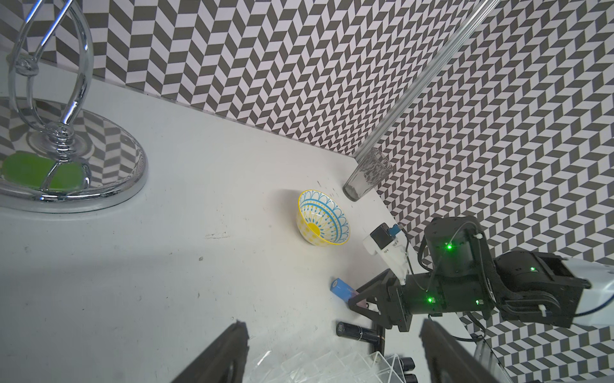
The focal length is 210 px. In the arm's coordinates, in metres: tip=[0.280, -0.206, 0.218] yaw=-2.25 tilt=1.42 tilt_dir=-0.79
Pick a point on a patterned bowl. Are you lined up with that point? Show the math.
Patterned bowl: pixel (322, 224)
Where the gripper would land, going straight down: below the image
Offset right in the image: about 0.122 m
Offset up in the image: about 0.295 m
Image right, in the arm's axes = (cos(yaw), sin(yaw)) = (cos(-2.25), sin(-2.25)) = (-0.628, -0.778)
Image up, in the arm's axes = (-sin(yaw), cos(yaw)) = (0.778, -0.628)
Move = offset right * image right + offset up * image up = 0.122 * (-0.628, -0.778) + 0.295 * (0.778, -0.628) = (0.153, -0.280) m
Goal = tip + move = (0.280, -0.206) + (0.153, -0.280) = (0.433, -0.486) m
Length of the move = sqrt(0.153^2 + (-0.280)^2) = 0.319 m
Lined up (within 0.02 m)? 0.319 >= 0.02, so no
